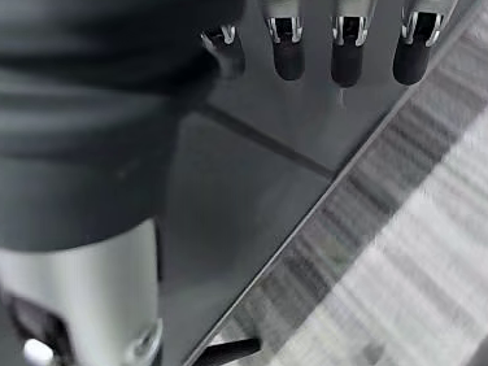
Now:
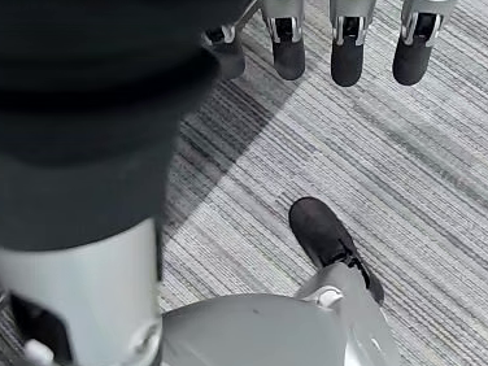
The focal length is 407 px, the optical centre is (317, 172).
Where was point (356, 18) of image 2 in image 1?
on the gripper
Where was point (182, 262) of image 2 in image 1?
[405, 258]
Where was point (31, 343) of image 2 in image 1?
on the gripper
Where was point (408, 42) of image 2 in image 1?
on the gripper
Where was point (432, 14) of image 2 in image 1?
on the gripper
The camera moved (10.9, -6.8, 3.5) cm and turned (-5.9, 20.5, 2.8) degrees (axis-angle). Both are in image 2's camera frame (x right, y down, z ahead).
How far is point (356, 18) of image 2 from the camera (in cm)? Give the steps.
Same point in image 1: it moves with the camera, so can't triangulate
Estimated depth ≈ 16.3 cm
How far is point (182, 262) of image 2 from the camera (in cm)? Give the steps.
Same point in image 1: (405, 258)
Lens distortion: small
With the camera's turn undone = (405, 258) rotated by (5.9, -20.5, -2.8) degrees = (260, 213)
Shift in x = 260 - 182 = 78 px
Pixels from centre = 260 - 317 = -57 px
Depth = (focal length × move right - pixels from centre × move ahead) / shift = (407 × 10.9 - (-57) × 3.5) / 78 = (4436.3 - (-199.5)) / 78 = 4635.8 / 78 = 59.4 cm
